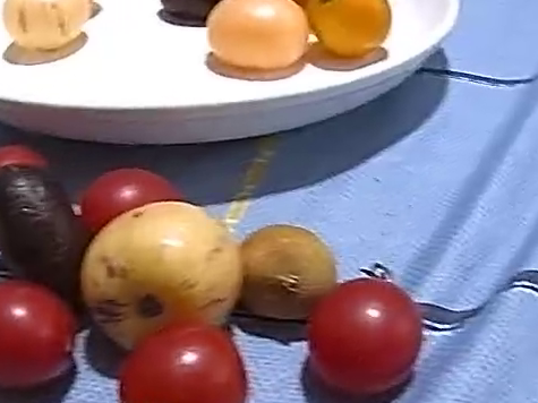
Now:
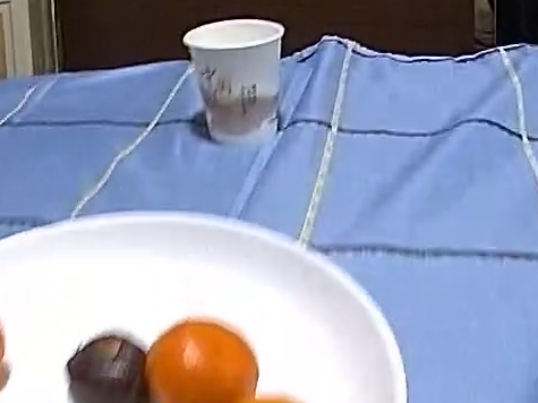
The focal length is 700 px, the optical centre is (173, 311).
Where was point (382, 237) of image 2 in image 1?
out of view
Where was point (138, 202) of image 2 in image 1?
out of view
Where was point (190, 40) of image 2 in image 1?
out of view
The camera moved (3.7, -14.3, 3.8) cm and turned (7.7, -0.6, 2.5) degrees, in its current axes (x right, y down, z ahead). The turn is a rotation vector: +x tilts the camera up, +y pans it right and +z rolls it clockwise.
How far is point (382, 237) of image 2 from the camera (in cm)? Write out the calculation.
Same point in image 1: out of view, so can't triangulate
Depth by eye ≈ 39.8 cm
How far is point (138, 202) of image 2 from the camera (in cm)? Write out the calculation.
Same point in image 1: out of view, so can't triangulate
Depth by eye ≈ 47.2 cm
